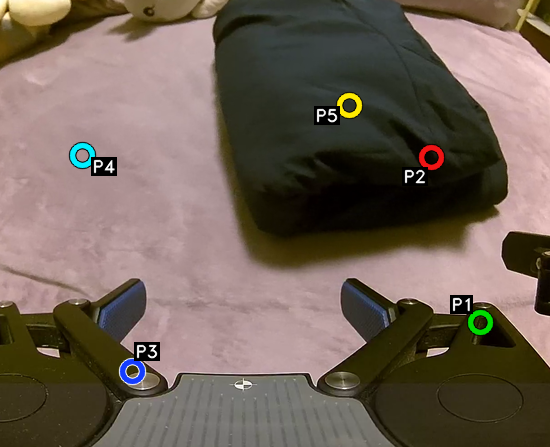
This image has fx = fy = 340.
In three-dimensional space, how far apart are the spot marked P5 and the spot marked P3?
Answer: roughly 22.1 cm
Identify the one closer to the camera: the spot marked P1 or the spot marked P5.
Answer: The nearer one is the spot marked P1.
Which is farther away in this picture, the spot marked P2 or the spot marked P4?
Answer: Probably the spot marked P4.
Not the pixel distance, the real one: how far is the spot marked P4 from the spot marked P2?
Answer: I get 36.6 cm.
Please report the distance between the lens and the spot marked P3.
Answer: The camera is 6.4 cm from the spot marked P3.
